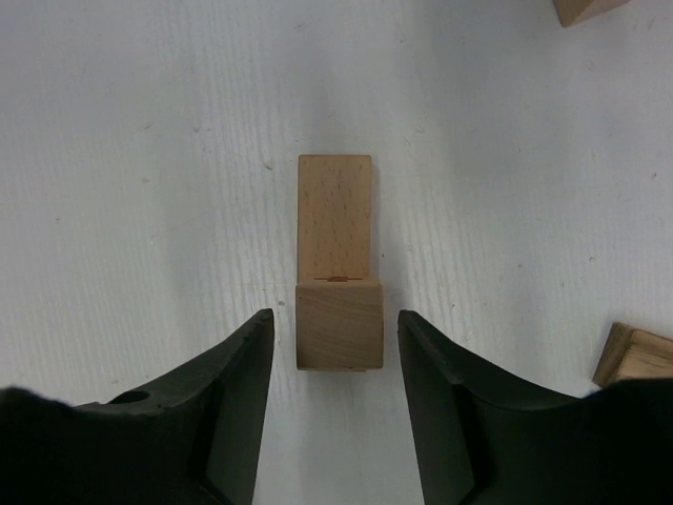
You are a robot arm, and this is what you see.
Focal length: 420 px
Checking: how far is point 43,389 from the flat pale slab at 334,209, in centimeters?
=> About 16.0 cm.
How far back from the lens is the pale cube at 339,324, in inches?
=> I'd say 5.5 in.
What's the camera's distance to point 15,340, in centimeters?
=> Point 15,340 sits about 19.0 cm away.
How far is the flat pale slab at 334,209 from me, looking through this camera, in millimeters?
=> Depth: 168 mm.
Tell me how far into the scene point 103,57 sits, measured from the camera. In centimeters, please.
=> Around 18.2 cm.
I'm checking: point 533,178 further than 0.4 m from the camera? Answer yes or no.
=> no
